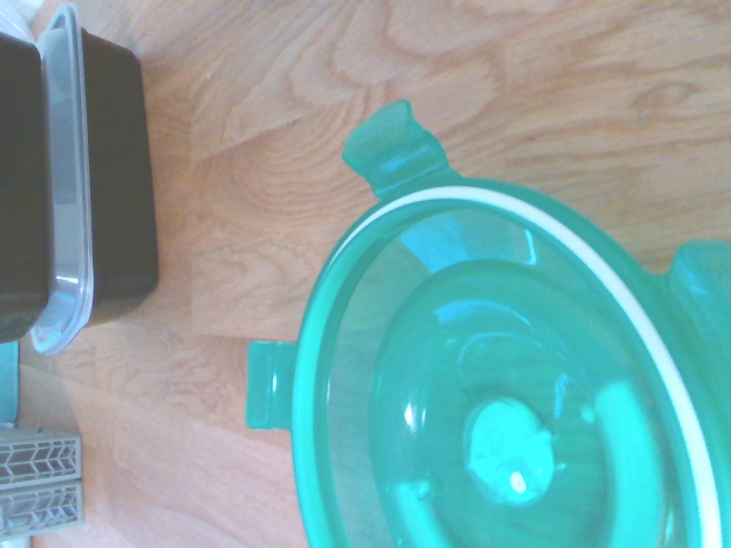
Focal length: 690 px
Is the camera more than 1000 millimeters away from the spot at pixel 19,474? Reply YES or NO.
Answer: NO.
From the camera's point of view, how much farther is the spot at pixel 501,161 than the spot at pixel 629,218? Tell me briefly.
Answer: 34 millimeters, approximately.
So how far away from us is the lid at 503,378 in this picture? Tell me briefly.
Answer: Around 207 millimeters.
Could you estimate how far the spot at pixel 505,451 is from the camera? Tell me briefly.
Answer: Its depth is about 206 millimeters.
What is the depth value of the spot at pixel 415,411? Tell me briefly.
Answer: Somewhere near 238 millimeters.
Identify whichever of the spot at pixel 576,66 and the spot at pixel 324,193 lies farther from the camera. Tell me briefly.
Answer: The spot at pixel 324,193.
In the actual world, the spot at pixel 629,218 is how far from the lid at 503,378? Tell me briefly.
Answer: Straight line: 60 millimeters.
